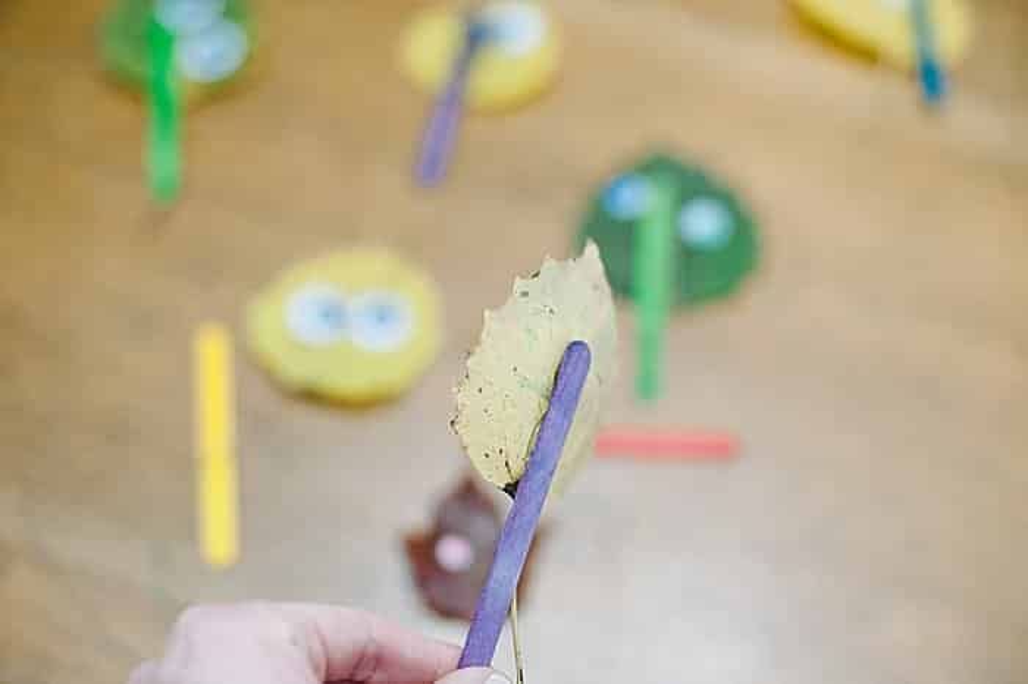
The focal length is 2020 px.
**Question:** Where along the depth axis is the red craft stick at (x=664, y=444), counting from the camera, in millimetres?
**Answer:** approximately 897 mm

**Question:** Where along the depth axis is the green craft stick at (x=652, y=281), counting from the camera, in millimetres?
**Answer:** approximately 939 mm

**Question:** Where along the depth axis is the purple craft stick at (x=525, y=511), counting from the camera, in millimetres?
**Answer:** approximately 655 mm

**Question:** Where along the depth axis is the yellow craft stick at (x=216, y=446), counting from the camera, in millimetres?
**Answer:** approximately 899 mm

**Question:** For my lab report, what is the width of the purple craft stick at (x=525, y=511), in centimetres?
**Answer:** approximately 0.9 cm

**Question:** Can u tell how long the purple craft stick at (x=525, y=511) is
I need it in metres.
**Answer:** approximately 0.111 m

